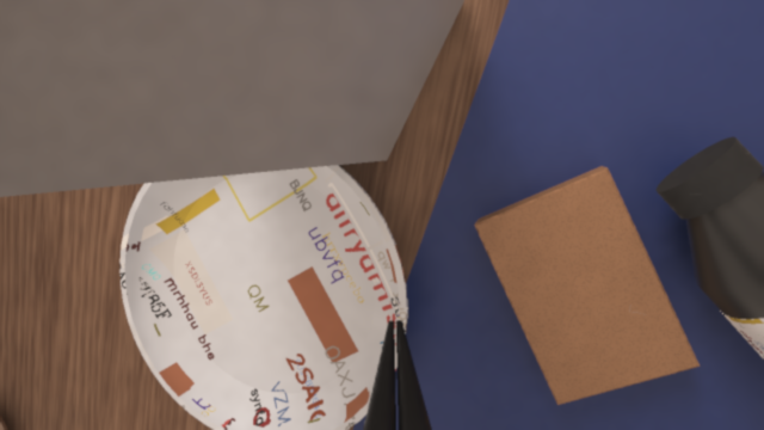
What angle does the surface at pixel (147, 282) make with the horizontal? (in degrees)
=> 41
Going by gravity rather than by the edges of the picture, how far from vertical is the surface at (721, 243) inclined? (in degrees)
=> 40
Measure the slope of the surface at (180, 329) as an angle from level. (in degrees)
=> 25
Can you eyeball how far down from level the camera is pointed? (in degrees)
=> 71
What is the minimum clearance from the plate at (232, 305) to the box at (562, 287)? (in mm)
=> 37
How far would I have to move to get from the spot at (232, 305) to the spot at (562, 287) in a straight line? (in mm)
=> 178
